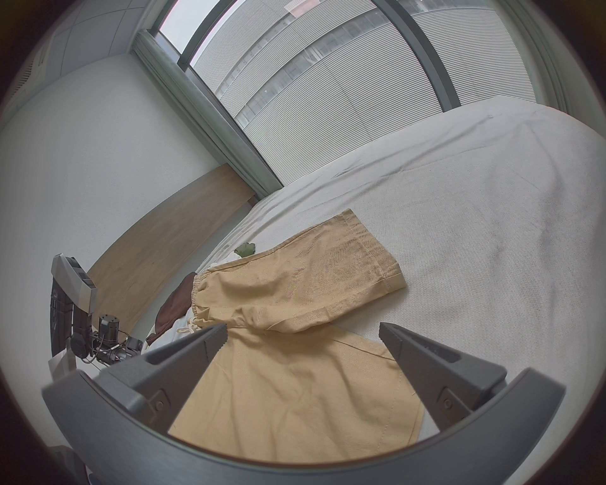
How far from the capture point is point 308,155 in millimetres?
1136

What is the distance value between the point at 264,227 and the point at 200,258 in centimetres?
65.4

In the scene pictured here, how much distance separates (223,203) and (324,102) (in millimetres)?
1022

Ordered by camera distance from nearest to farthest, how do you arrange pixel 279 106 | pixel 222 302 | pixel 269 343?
pixel 269 343
pixel 222 302
pixel 279 106

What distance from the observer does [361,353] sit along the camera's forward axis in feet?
0.433

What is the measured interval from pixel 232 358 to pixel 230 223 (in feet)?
3.872

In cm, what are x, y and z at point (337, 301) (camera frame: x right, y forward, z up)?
(3.8, 16.9, -6.3)

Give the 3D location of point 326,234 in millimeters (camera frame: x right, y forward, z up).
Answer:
(50, 328, 18)

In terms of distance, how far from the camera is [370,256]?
20.8 cm

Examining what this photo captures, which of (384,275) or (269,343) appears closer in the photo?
(384,275)

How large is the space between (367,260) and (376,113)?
1.082 m

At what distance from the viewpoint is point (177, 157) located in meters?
1.012

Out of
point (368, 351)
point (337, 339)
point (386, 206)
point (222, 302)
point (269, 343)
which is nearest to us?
point (368, 351)

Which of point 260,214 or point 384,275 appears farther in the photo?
point 260,214

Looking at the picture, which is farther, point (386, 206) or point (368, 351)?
point (386, 206)

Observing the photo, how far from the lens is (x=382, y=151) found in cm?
52.9

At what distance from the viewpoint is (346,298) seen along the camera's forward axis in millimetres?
160

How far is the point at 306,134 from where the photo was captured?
1042mm

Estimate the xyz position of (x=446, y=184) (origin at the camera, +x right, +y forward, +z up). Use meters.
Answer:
(0.245, 0.212, 0.100)

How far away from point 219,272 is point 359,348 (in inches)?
14.93

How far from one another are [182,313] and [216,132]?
1300 mm

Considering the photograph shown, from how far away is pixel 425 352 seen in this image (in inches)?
1.92

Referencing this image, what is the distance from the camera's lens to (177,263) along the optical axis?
0.845 meters
